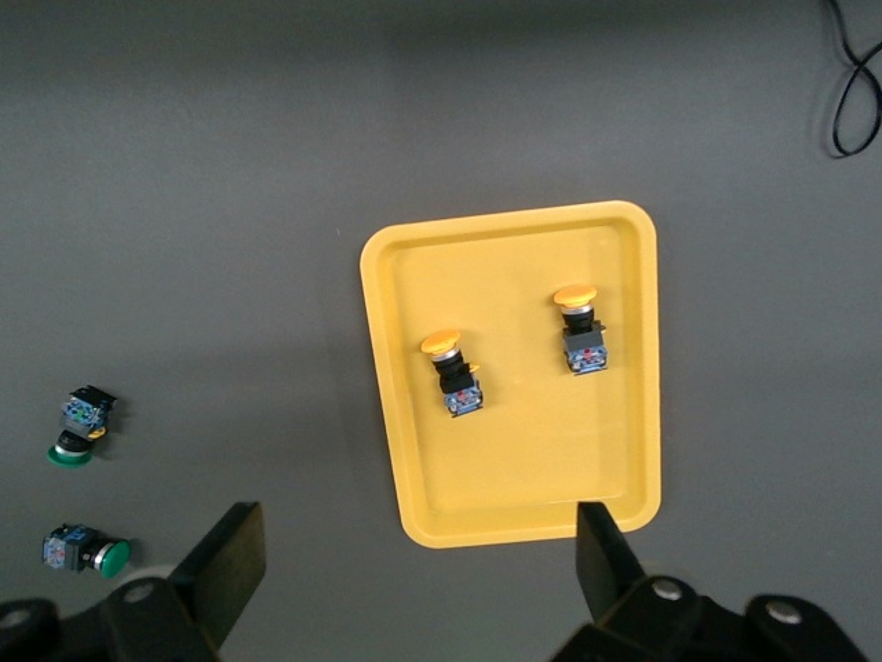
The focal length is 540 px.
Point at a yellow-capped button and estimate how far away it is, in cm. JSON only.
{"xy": [576, 295], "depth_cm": 49.0}
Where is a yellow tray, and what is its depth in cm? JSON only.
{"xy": [500, 472], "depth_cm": 56.6}
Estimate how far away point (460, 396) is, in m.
0.511
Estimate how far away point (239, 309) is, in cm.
53.1
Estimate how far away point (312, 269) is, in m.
0.518
